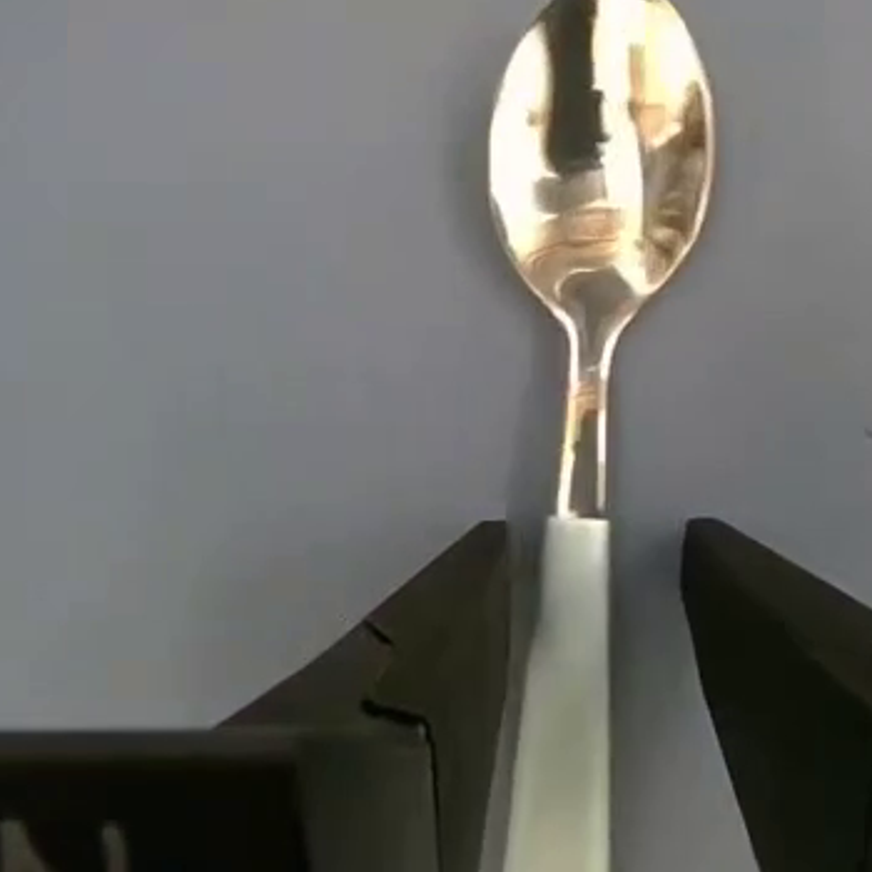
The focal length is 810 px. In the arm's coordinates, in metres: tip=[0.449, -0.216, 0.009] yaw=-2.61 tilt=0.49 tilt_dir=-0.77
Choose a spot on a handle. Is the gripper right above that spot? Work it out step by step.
Handle: pixel (579, 629)
Spot straight below the gripper: (621, 569)
Gap right in the picture ≈ -0.006 m
Gap up in the picture ≈ -0.008 m
Picture right, in the arm's axes = (cos(yaw), sin(yaw)) = (cos(-2.61), sin(-2.61)) = (-0.862, -0.507)
Picture up, in the arm's axes = (-sin(yaw), cos(yaw)) = (0.507, -0.862)
Move = gap right × picture right + gap up × picture up = -0.006 × (-0.862, -0.507) + (-0.008) × (0.507, -0.862) = (0.001, 0.010) m
New position = tip + move = (0.449, -0.216) + (0.001, 0.010) = (0.450, -0.206) m
Length of the move = √(0.001² + 0.010²) = 0.010 m
Lined up (within 0.02 m)? 0.010 < 0.02, so yes
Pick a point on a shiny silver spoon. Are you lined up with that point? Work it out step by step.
Shiny silver spoon: pixel (596, 160)
Spot straight below the gripper: (621, 569)
Gap right in the picture ≈ -0.003 m
Gap up in the picture ≈ 0.055 m
Picture right, in the arm's axes = (cos(yaw), sin(yaw)) = (cos(-2.61), sin(-2.61)) = (-0.862, -0.507)
Picture up, in the arm's axes = (-sin(yaw), cos(yaw)) = (0.507, -0.862)
Move = gap right × picture right + gap up × picture up = -0.003 × (-0.862, -0.507) + 0.055 × (0.507, -0.862) = (0.030, -0.046) m
New position = tip + move = (0.449, -0.216) + (0.030, -0.046) = (0.479, -0.262) m
Length of the move = √(0.030² + (-0.046)²) = 0.055 m
Lined up (within 0.02 m)? 0.055 ≥ 0.02, so no
